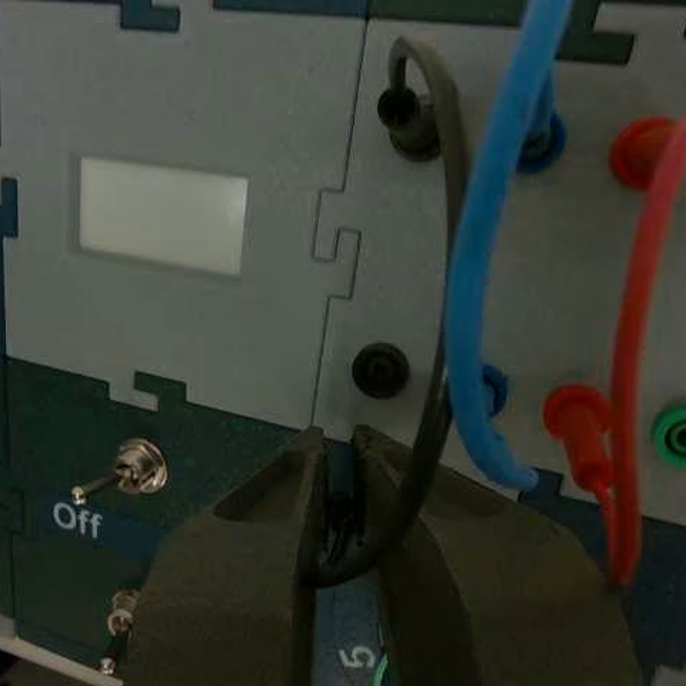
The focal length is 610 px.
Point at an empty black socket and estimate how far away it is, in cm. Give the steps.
Pixel: (379, 369)
Opposite edges: (352, 370), (410, 370)
Size in the image = 410 − 352 = 58 px
Physical size ≈ 1.4 cm
Depth = focal length × physical size ÷ size in the image = 610 × 1.4 ÷ 58 = 14.7 cm
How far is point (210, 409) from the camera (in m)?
0.167
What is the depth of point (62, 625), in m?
0.207
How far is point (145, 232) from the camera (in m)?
0.159
